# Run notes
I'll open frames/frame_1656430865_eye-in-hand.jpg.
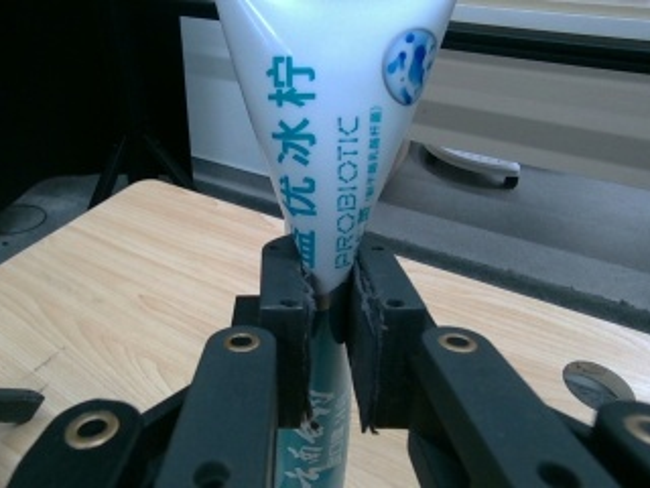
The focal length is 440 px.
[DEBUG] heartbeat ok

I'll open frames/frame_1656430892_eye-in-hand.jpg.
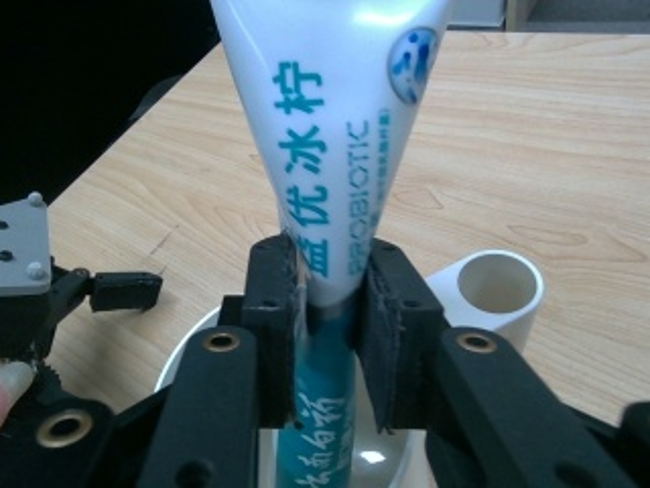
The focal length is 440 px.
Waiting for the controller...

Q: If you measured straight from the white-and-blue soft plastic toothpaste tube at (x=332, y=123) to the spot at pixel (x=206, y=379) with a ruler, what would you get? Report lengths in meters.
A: distance from the white-and-blue soft plastic toothpaste tube at (x=332, y=123) to the spot at pixel (x=206, y=379) is roughly 0.043 m
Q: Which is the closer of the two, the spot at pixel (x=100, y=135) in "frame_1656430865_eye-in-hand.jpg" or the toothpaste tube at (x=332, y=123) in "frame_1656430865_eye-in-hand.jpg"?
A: Comparing the spot at pixel (x=100, y=135) in "frame_1656430865_eye-in-hand.jpg" with the toothpaste tube at (x=332, y=123) in "frame_1656430865_eye-in-hand.jpg", the nearer to the camera is the toothpaste tube at (x=332, y=123) in "frame_1656430865_eye-in-hand.jpg".
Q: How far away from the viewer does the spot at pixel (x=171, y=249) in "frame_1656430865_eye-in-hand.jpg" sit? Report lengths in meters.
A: Seen from the camera, the spot at pixel (x=171, y=249) in "frame_1656430865_eye-in-hand.jpg" lies at a depth of 0.473 m.
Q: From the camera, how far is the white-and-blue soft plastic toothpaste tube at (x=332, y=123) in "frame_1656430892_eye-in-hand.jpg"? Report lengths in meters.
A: The distance between the lens and the white-and-blue soft plastic toothpaste tube at (x=332, y=123) in "frame_1656430892_eye-in-hand.jpg" is 0.069 m.
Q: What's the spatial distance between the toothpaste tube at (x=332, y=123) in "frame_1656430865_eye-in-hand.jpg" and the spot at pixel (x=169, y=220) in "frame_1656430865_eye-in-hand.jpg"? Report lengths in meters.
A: The distance of the toothpaste tube at (x=332, y=123) in "frame_1656430865_eye-in-hand.jpg" from the spot at pixel (x=169, y=220) in "frame_1656430865_eye-in-hand.jpg" is about 0.484 m.
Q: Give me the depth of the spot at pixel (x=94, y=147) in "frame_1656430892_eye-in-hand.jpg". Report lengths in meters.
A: The spot at pixel (x=94, y=147) in "frame_1656430892_eye-in-hand.jpg" sits 1.403 m from the camera.
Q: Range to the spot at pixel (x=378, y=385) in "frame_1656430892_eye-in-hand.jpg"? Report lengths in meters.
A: The photo places the spot at pixel (x=378, y=385) in "frame_1656430892_eye-in-hand.jpg" at a depth of 0.085 m.
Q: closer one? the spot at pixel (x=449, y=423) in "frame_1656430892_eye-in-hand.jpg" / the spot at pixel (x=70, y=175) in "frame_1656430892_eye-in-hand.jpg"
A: Of the spot at pixel (x=449, y=423) in "frame_1656430892_eye-in-hand.jpg" and the spot at pixel (x=70, y=175) in "frame_1656430892_eye-in-hand.jpg", the shallower in depth is the spot at pixel (x=449, y=423) in "frame_1656430892_eye-in-hand.jpg".
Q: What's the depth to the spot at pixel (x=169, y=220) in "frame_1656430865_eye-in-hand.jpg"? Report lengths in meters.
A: Measured from the camera, the spot at pixel (x=169, y=220) in "frame_1656430865_eye-in-hand.jpg" is 0.516 m away.
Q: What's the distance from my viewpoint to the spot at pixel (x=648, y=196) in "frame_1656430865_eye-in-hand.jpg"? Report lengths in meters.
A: The depth of the spot at pixel (x=648, y=196) in "frame_1656430865_eye-in-hand.jpg" is 1.857 m.
